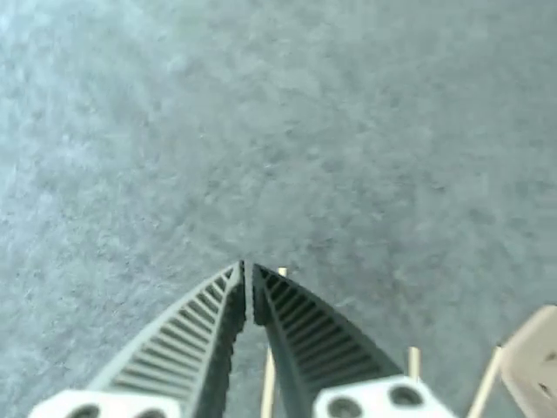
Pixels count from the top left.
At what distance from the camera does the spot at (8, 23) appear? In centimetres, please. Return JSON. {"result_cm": 21.0}
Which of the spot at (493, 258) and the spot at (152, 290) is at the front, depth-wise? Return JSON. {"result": "spot at (152, 290)"}
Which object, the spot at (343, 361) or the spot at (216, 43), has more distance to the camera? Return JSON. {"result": "spot at (216, 43)"}
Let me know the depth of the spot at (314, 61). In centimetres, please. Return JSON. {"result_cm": 25.4}
